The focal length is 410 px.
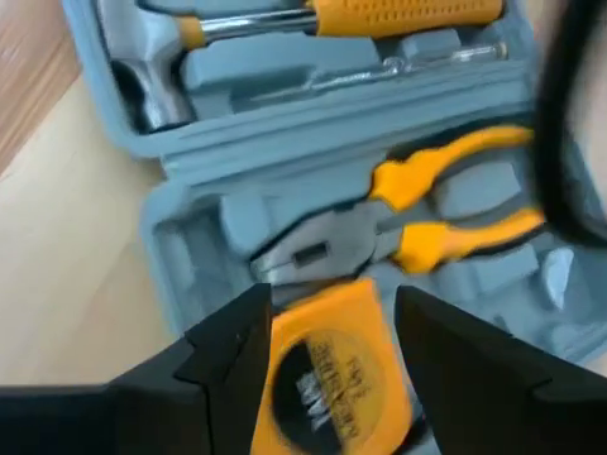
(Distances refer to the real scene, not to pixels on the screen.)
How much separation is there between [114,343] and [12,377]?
0.030 m

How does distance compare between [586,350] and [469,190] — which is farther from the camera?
[586,350]

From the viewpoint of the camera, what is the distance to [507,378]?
60 mm

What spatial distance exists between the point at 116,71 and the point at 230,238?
0.213 feet

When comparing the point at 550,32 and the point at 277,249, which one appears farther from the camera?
the point at 550,32

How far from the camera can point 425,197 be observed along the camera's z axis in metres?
0.160

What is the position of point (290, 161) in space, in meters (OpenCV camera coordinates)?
(-0.004, -0.022, 0.138)

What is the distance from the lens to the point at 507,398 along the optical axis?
0.197ft

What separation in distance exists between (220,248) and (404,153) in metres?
0.079

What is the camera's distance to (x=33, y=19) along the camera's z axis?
150 mm

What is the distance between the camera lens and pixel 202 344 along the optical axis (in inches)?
2.74

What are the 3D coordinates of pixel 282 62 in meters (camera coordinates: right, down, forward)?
(-0.008, -0.059, 0.148)

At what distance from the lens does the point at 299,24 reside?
0.156m

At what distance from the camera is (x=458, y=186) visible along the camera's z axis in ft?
0.543

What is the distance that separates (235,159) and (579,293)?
0.180 meters

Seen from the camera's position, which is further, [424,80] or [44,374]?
[424,80]

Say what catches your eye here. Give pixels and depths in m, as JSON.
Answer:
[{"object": "hammer", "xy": [228, 29], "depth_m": 0.144}, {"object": "yellow tape measure", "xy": [330, 377], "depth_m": 0.121}]

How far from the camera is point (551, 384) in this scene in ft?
0.188
